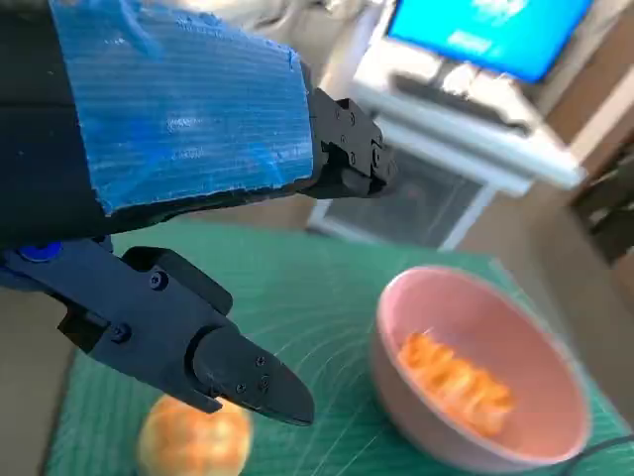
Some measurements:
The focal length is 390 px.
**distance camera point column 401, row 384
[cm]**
Roughly 28.7 cm

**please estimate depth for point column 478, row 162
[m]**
Roughly 1.095 m

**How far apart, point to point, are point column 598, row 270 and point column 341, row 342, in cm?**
Roughly 257.9 cm

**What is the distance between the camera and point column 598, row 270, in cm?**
Roughly 234.7 cm

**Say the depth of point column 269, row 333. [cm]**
Roughly 38.7 cm

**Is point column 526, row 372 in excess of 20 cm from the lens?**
Yes

